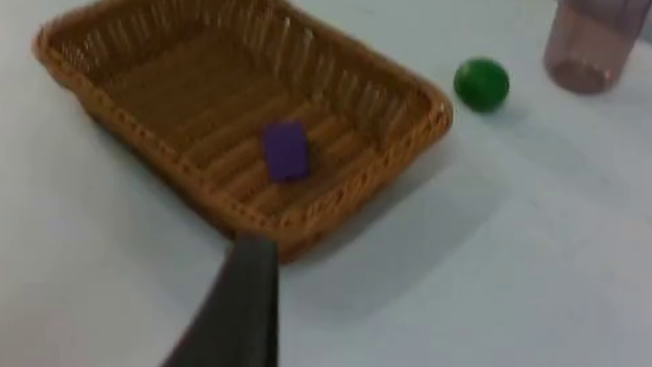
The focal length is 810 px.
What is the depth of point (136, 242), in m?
0.56
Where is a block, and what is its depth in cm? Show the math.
Location: (286, 150)
Endpoints: (283, 121), (288, 181)
Apparent span = √((288 − 283)² + (181 − 121)²) = 60 px
Physical span ≈ 4.5 cm
Depth = focal length × physical span ÷ apparent span = 810 × 4.5 ÷ 60 = 60.8 cm
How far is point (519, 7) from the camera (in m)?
0.81
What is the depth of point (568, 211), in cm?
59.5
